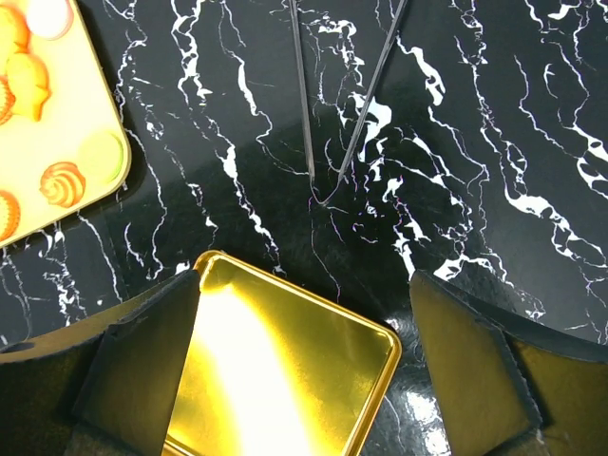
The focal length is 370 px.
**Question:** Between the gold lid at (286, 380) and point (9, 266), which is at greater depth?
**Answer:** Point (9, 266)

